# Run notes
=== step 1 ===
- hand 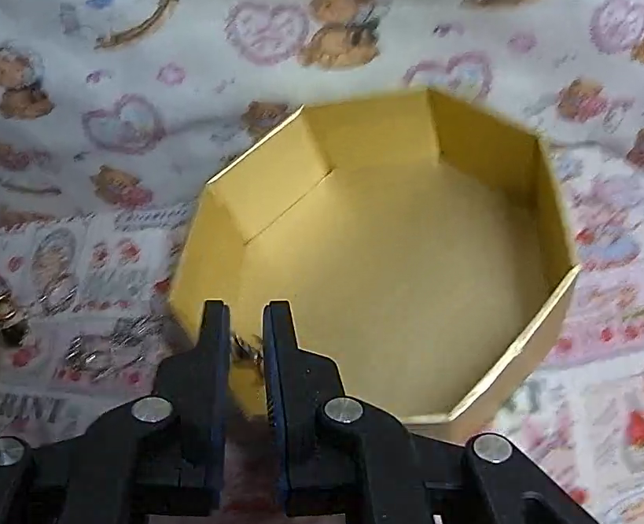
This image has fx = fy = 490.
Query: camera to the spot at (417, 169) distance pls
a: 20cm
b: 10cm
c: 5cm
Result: a
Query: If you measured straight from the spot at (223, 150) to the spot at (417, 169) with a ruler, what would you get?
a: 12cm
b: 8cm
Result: b
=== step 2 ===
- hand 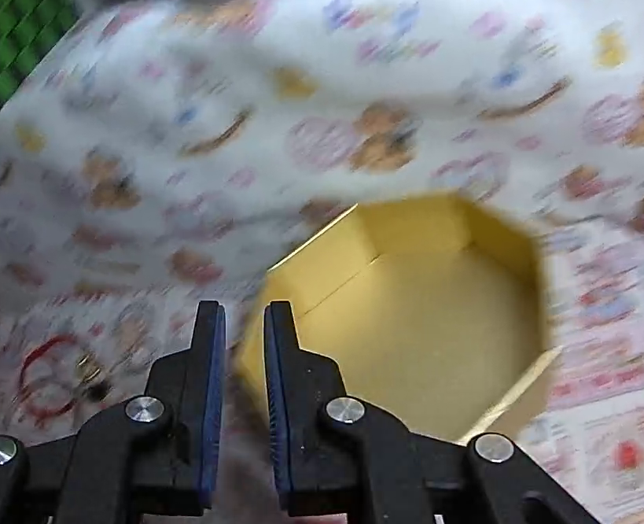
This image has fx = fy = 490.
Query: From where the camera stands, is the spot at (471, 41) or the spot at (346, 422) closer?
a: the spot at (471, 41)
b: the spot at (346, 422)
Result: b
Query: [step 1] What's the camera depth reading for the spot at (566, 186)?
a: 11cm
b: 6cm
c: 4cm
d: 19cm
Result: d
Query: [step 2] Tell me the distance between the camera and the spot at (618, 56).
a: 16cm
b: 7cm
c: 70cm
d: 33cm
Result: a
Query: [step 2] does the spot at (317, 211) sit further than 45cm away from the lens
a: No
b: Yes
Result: a
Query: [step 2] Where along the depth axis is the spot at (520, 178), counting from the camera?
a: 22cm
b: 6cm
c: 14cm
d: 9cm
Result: a
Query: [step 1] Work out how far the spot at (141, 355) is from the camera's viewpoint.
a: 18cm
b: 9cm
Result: a
